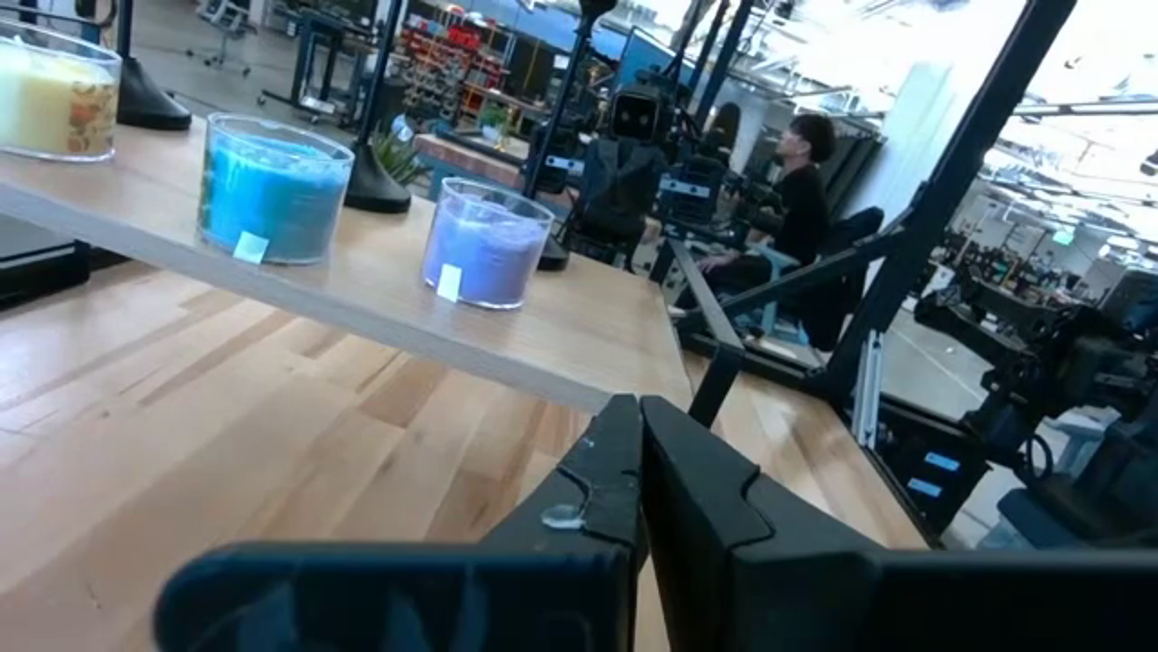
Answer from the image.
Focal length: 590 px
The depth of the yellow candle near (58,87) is 23.5 cm.
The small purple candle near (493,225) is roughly 4.8 cm across.
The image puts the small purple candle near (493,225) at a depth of 25.3 cm.
